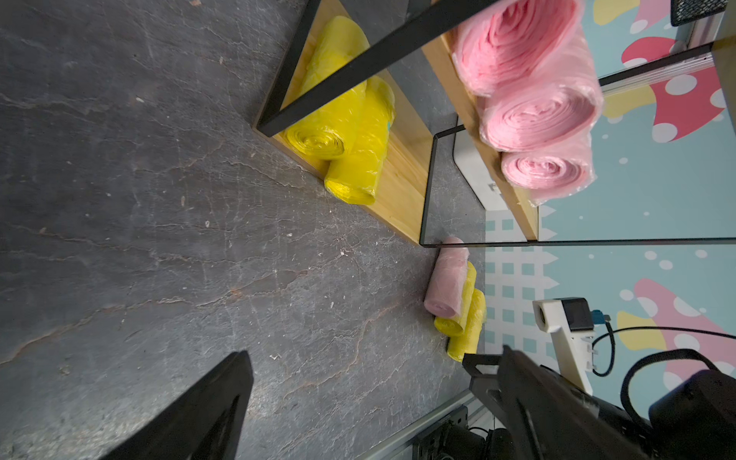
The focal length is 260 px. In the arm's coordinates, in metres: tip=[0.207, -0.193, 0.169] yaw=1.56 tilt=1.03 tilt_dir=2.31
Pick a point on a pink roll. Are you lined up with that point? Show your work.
Pink roll: at (443, 299)
Where the gripper would land if it went straight down: (213, 317)
Gap right in the image ≈ 0.315 m
Gap up in the image ≈ -0.013 m (measured parallel to the ground, though from here the point appears above the landing spot)
Image right, in the arm's axes = (cos(yaw), sin(yaw)) = (cos(1.56), sin(1.56)) = (0.011, 1.000)
Image up, in the arm's axes = (-sin(yaw), cos(yaw)) = (-1.000, 0.011)
Move = gap right × image right + gap up × image up = 0.315 × (0.011, 1.000) + (-0.013) × (-1.000, 0.011) = (0.016, 0.315) m
Target = tip + move = (0.207, -0.193) + (0.016, 0.315) = (0.223, 0.122) m
Distance to move = √(0.016² + 0.315²) = 0.315 m
Lined up (within 0.02 m)? 0.315 ≥ 0.02, so no
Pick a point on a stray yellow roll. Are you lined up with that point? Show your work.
Stray yellow roll: at (464, 344)
Where the gripper would land if it went straight down: (213, 317)
Gap right in the image ≈ 0.398 m
Gap up in the image ≈ -0.093 m
Image right, in the arm's axes = (cos(yaw), sin(yaw)) = (cos(1.56), sin(1.56)) = (0.011, 1.000)
Image up, in the arm's axes = (-sin(yaw), cos(yaw)) = (-1.000, 0.011)
Move = gap right × image right + gap up × image up = 0.398 × (0.011, 1.000) + (-0.093) × (-1.000, 0.011) = (0.097, 0.397) m
Target = tip + move = (0.207, -0.193) + (0.097, 0.397) = (0.304, 0.204) m
Distance to move = √(0.097² + 0.397²) = 0.409 m
Lined up (within 0.02 m)? 0.409 ≥ 0.02, so no
